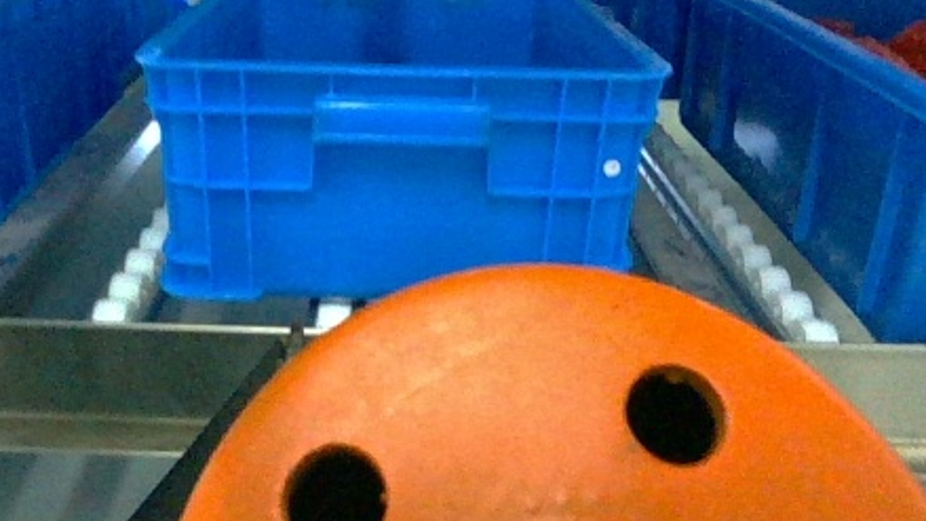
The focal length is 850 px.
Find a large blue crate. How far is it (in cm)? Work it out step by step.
Location: (384, 125)
Edge pixels: (162, 129), (651, 120)
Size in the image = √((651 − 162)² + (129 − 120)²) = 489 px
Actual size ≈ 29.4 cm
Distance = focal length × actual size ÷ size in the image = 850 × 29.4 ÷ 489 = 51.1 cm
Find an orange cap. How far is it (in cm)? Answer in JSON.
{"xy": [538, 460], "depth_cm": 6.9}
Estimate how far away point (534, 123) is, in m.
0.507
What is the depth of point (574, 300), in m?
0.078
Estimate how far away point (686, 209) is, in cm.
77.6
